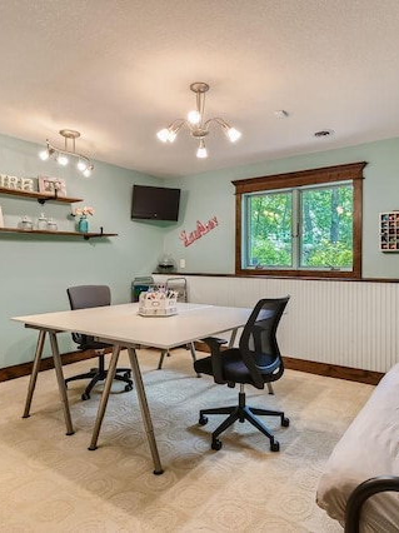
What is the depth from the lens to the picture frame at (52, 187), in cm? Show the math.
Edges: (37, 185), (66, 188)
Real size across the line of sight ≈ 31.8 cm
Apparent size = √((66 − 37)² + (188 − 185)²) = 29 px
Focal length ≈ 360 px
Distance = focal length × real size ÷ apparent size = 360 × 31.8 ÷ 29 = 394.8 cm
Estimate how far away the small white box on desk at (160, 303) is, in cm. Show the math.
Edges: (138, 303), (177, 303)
Real size across the line of sight ≈ 32.2 cm
Apparent size = 177 − 138 = 39 px
Distance = focal length × real size ÷ apparent size = 360 × 32.2 ÷ 39 = 297.2 cm
